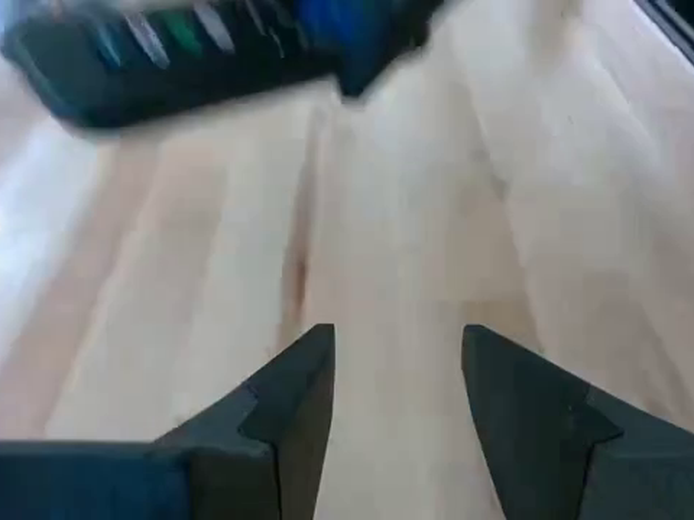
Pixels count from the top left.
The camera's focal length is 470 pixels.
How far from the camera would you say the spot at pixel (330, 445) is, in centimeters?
Looks like 15.3 cm.
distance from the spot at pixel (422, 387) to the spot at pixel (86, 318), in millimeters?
I get 140 mm.
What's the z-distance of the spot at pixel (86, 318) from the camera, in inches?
I'd estimate 7.7 in.
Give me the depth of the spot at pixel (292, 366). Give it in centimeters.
The camera is 8.2 cm from the spot at pixel (292, 366).
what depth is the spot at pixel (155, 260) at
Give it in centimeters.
Around 21.3 cm.
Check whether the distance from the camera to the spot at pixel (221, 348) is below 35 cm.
yep
